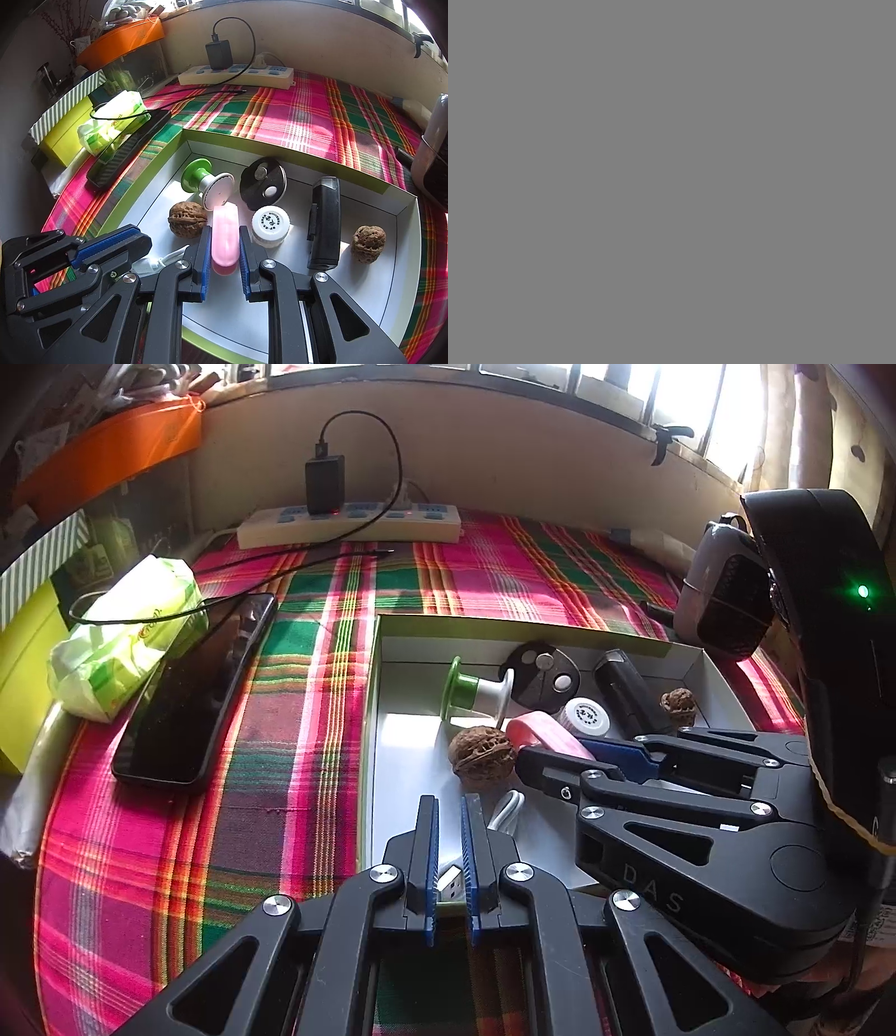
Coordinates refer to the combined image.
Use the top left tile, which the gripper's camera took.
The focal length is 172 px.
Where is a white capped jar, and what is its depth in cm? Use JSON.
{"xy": [270, 226], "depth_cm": 10.9}
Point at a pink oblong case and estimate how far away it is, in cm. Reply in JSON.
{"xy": [226, 238], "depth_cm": 10.2}
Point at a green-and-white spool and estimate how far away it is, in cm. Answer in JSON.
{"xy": [207, 182], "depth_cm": 12.8}
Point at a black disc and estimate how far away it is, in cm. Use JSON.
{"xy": [263, 183], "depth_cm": 12.9}
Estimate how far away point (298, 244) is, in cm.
11.4
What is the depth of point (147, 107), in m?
0.306
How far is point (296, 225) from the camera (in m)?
0.123
